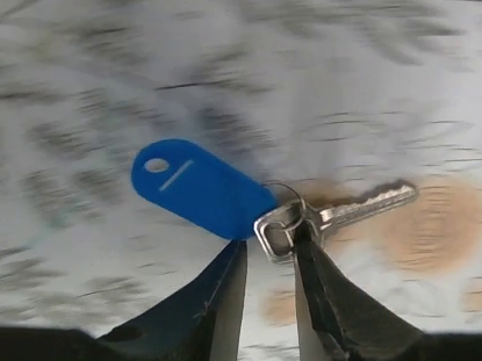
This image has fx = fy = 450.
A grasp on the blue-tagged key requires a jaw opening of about 2 cm.
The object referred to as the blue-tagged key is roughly 4 cm long.
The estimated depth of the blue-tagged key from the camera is 13 cm.
